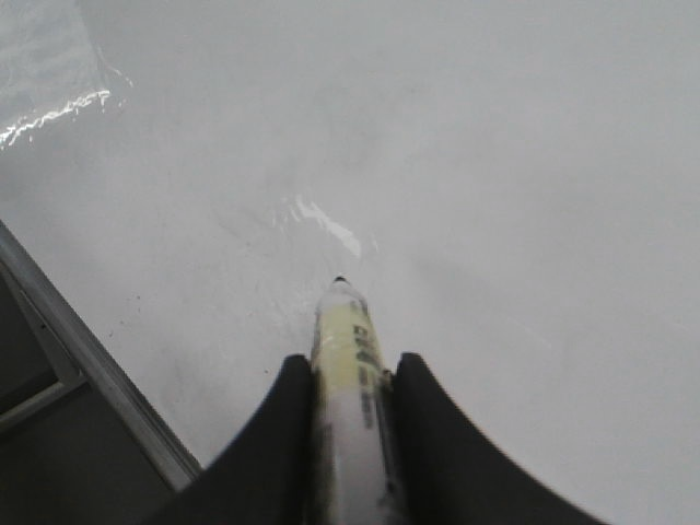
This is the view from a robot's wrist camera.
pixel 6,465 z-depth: 1102mm
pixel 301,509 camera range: 63mm
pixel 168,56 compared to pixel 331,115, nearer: pixel 331,115
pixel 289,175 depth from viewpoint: 294mm
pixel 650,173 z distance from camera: 215mm
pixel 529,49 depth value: 243mm
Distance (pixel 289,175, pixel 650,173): 173mm
